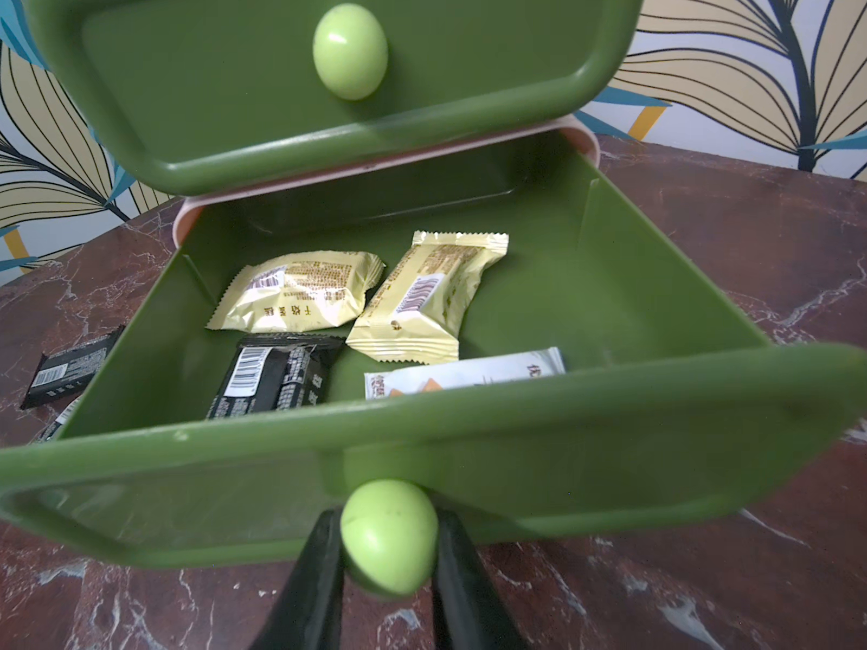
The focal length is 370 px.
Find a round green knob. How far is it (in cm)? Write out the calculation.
Position in the image: (348, 32)
Endpoints: (313, 51), (387, 51)
Span in the image = 387 − 313 = 74 px
Physical span ≈ 2.5 cm
Distance from the camera = focal length × physical span ÷ span in the image = 370 × 2.5 ÷ 74 = 12.5 cm
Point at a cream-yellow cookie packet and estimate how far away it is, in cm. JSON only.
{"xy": [406, 326], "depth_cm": 15.9}
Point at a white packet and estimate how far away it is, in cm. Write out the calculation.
Position in the image: (533, 364)
Endpoints: (365, 386), (562, 360)
Span in the image = √((562 − 365)² + (386 − 360)²) = 199 px
Physical span ≈ 7.8 cm
Distance from the camera = focal length × physical span ÷ span in the image = 370 × 7.8 ÷ 199 = 14.5 cm
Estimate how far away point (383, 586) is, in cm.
7.6
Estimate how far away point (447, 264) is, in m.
0.174
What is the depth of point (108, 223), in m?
0.549
